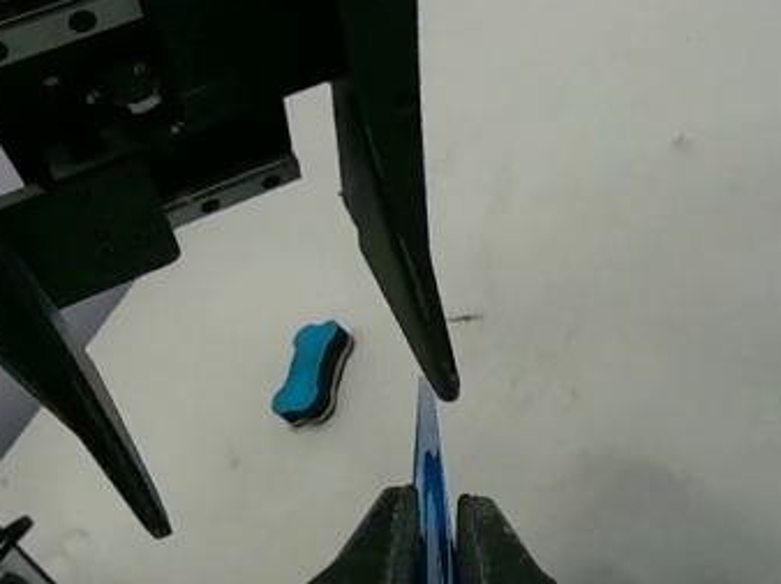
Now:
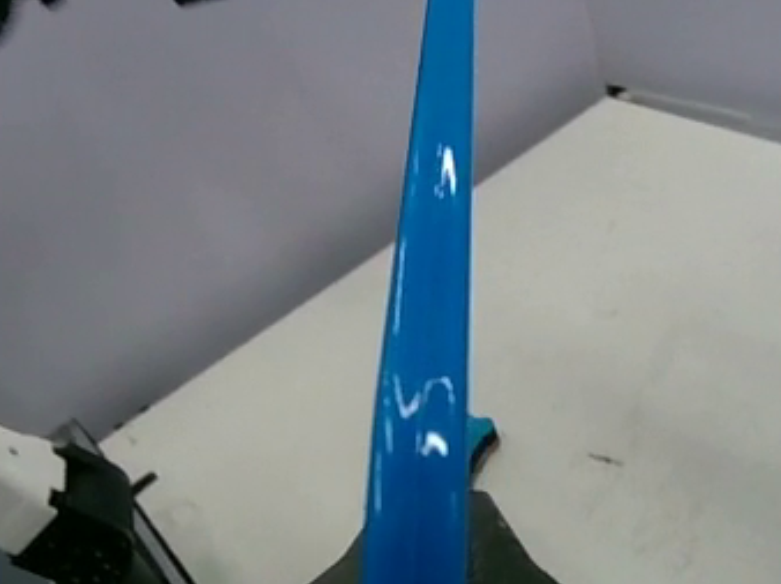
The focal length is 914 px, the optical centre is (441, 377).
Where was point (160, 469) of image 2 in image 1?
[39, 506]
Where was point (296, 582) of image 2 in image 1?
[180, 572]
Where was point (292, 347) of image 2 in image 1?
[139, 322]
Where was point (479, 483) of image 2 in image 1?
[341, 399]
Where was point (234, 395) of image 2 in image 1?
hidden
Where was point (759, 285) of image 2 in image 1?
[590, 63]
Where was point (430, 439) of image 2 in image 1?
moved
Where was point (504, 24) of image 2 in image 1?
out of view
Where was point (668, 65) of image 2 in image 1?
out of view
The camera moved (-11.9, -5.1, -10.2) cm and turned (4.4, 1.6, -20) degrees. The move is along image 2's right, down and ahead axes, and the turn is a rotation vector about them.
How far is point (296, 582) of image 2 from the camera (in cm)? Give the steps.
In image 1: (180, 572)
Lens distortion: small
Without the rotation = (180, 572) rotated by (-4.4, -1.6, 20) degrees = (84, 538)
Parallax in x = 84 - 296 = -212 px
Pixels from centre = 84 - 441 = -357 px
Depth = (focal length * move right - pixels from centre * move ahead) / parallax = (914 * (-11.9) - (-357) * (-10.2)) / (-212) = (-10876.6 - 3641.4) / (-212) = -14518 / (-212) = 68.5 cm
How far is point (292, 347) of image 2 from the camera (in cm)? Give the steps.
In image 1: (139, 322)
Lens distortion: small
Without the rotation = (139, 322) rotated by (-4.4, -1.6, 20) degrees = (138, 286)
Parallax in x = 138 - 292 = -154 px
Pixels from centre = 138 - 441 = -303 px
Depth = (focal length * move right - pixels from centre * move ahead) / parallax = (914 * (-11.9) - (-303) * (-10.2)) / (-154) = (-10876.6 - 3090.6) / (-154) = -13967.2 / (-154) = 90.7 cm
